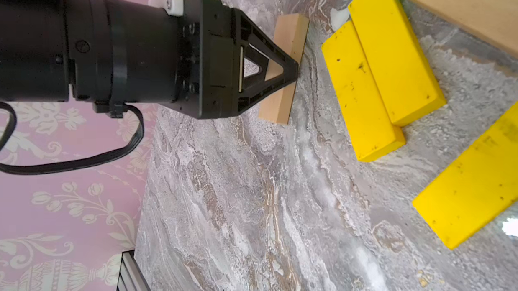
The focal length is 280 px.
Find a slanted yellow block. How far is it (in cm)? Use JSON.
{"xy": [376, 138], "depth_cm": 17.8}
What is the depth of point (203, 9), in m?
0.154
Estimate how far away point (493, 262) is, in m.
0.142
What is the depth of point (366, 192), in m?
0.197
